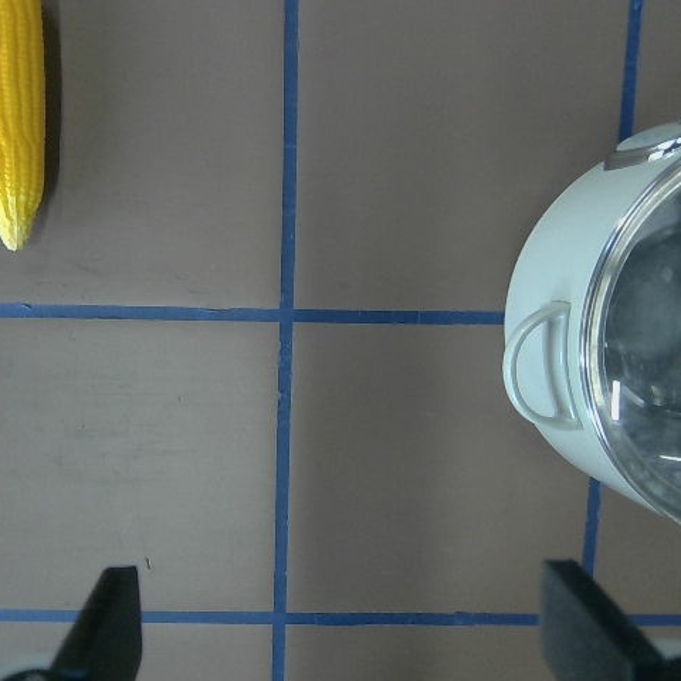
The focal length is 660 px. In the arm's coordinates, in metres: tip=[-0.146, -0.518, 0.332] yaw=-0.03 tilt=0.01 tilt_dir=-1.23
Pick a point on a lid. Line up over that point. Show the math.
Lid: pixel (659, 301)
Where the gripper would land: (298, 369)
Gap right in the image ≈ 0.246 m
Gap up in the image ≈ 0.050 m
Image right, in the arm's axes = (cos(yaw), sin(yaw)) = (cos(-0.03), sin(-0.03)) = (1.000, -0.030)
Image up, in the arm's axes = (-sin(yaw), cos(yaw)) = (0.030, 1.000)
Move = gap right × image right + gap up × image up = 0.246 × (1.000, -0.030) + 0.050 × (0.030, 1.000) = (0.247, 0.043) m
Target = tip + move = (-0.146, -0.518) + (0.247, 0.043) = (0.101, -0.475) m
Length of the move = √(0.247² + 0.043²) = 0.251 m
Lined up to begin with (within 0.02 m)? 0.251 ≥ 0.02, so no
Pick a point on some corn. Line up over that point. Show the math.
Corn: pixel (0, 29)
Where the gripper would land: (298, 369)
Gap right in the image ≈ -0.191 m
Gap up in the image ≈ 0.229 m
Image right, in the arm's axes = (cos(yaw), sin(yaw)) = (cos(-0.03), sin(-0.03)) = (1.000, -0.030)
Image up, in the arm's axes = (-sin(yaw), cos(yaw)) = (0.030, 1.000)
Move = gap right × image right + gap up × image up = -0.191 × (1.000, -0.030) + 0.229 × (0.030, 1.000) = (-0.184, 0.235) m
Target = tip + move = (-0.146, -0.518) + (-0.184, 0.235) = (-0.330, -0.283) m
Length of the move = √((-0.184)² + 0.235²) = 0.298 m
Lined up to begin with (within 0.02 m)? 0.298 ≥ 0.02, so no
